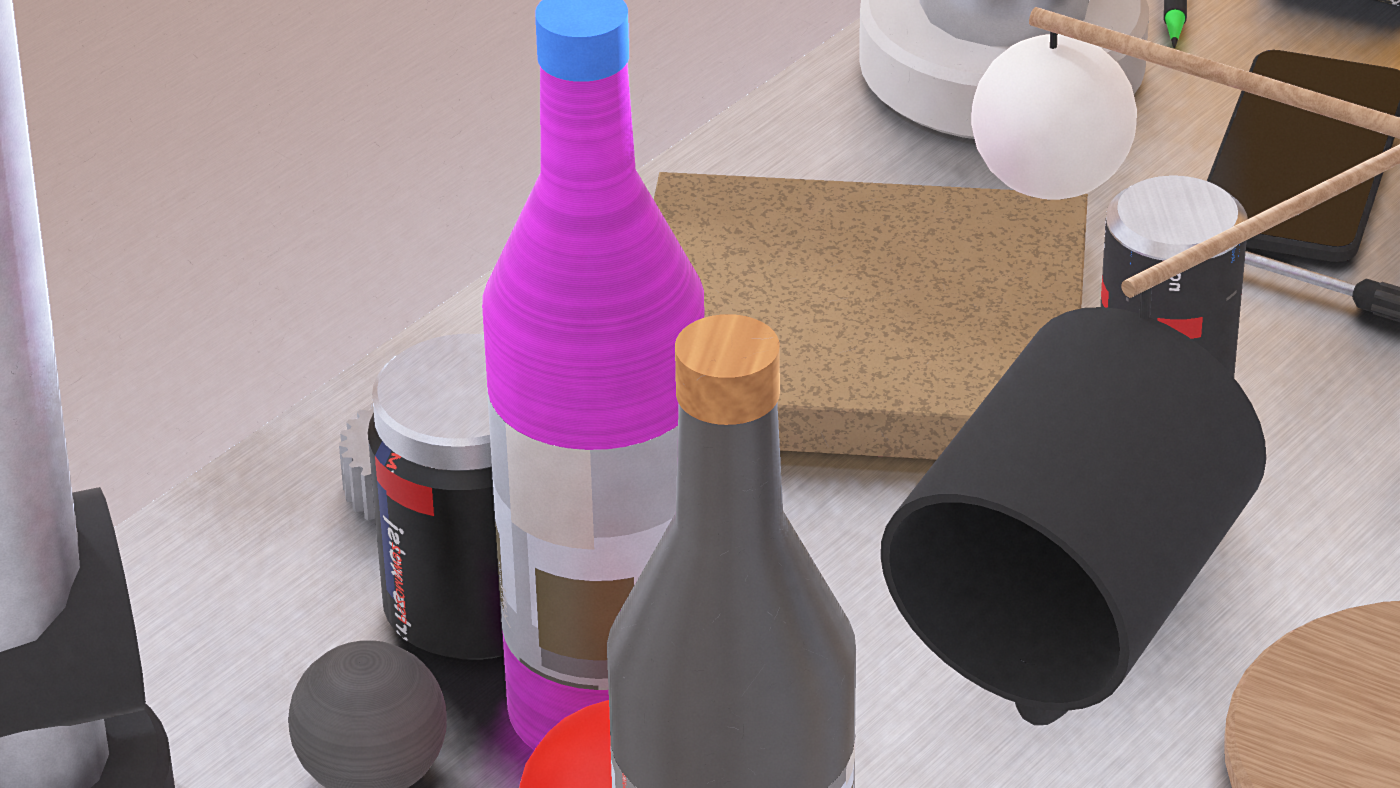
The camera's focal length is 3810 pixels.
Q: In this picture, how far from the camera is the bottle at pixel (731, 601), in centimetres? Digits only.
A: 112
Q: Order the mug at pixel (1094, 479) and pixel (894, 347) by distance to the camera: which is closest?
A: mug at pixel (1094, 479)
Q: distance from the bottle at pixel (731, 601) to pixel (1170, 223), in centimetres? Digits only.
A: 37
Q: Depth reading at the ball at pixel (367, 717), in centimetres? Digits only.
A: 134
